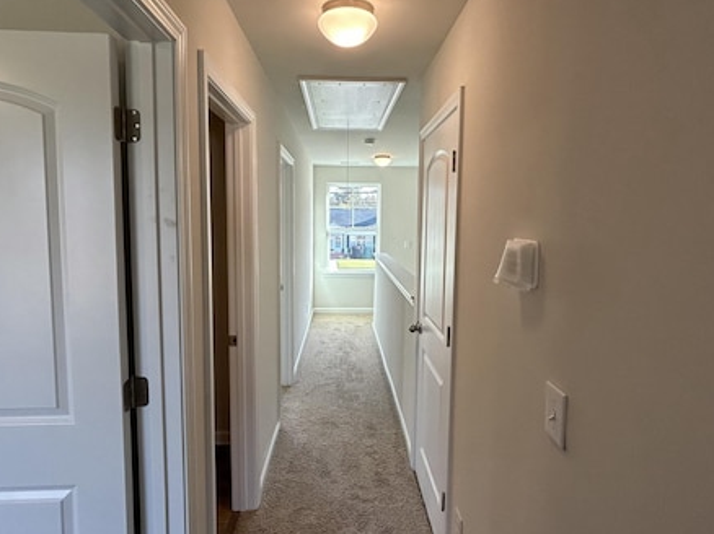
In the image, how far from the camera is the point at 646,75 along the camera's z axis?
2.25ft

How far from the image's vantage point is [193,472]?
137 cm

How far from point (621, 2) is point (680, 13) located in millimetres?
165

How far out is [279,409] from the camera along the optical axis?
3287 mm

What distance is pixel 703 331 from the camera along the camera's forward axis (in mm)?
586

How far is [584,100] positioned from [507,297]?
23.6 inches

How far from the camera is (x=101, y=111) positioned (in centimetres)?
112

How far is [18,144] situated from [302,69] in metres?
1.72

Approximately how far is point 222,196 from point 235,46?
1335 mm

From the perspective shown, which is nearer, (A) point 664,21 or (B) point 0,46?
(A) point 664,21

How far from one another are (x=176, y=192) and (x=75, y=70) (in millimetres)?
398

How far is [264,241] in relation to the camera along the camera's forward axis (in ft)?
8.88

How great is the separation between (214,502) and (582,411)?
4.37 feet

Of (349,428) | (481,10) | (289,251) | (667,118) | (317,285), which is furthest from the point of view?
(317,285)

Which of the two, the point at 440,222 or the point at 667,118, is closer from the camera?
the point at 667,118

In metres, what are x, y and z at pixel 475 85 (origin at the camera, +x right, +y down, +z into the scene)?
(0.43, -0.67, 1.57)

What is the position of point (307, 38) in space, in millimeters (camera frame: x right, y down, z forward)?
(-241, -1107, 2041)

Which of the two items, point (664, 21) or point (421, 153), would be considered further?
point (421, 153)

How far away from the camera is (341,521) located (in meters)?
2.33

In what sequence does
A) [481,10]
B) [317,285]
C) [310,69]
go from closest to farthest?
[481,10]
[310,69]
[317,285]

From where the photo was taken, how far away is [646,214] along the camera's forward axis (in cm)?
70

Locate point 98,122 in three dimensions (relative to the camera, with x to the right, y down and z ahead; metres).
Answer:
(-0.68, -0.38, 1.12)

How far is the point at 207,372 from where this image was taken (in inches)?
59.8
